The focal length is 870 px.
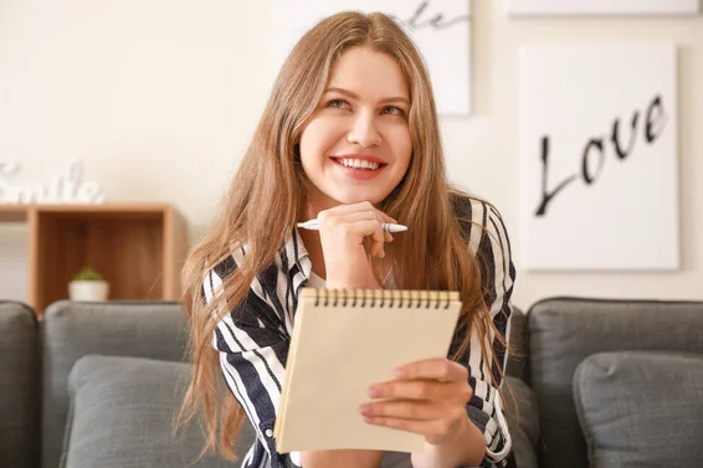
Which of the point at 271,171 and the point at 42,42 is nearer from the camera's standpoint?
the point at 271,171

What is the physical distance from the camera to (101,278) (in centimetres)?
245

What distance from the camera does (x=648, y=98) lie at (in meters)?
2.62

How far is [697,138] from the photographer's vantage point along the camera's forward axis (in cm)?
264

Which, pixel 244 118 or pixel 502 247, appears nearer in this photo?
pixel 502 247

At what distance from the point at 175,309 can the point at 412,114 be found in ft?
2.69

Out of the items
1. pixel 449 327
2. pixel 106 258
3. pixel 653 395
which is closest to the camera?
pixel 449 327

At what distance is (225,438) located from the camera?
1.47m

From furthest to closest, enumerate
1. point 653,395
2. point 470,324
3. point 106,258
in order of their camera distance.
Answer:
point 106,258
point 653,395
point 470,324

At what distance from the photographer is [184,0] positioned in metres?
2.67

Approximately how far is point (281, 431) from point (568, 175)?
6.13ft

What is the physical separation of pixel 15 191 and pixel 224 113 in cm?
64

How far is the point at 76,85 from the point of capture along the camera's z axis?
264 centimetres

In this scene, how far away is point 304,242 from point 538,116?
1461 millimetres

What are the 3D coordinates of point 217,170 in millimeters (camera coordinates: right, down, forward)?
(-404, -192, 2622)

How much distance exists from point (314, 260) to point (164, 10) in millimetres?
1600

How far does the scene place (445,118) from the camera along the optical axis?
2.62 metres

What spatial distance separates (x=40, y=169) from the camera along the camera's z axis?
102 inches

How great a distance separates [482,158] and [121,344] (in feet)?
4.25

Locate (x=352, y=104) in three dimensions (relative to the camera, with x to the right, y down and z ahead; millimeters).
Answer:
(1, -182, 1221)

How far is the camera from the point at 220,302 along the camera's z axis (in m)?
1.27

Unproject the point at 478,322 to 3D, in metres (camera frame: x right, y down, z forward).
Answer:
(0.18, 0.13, 1.25)

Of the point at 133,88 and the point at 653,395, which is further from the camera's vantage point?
the point at 133,88
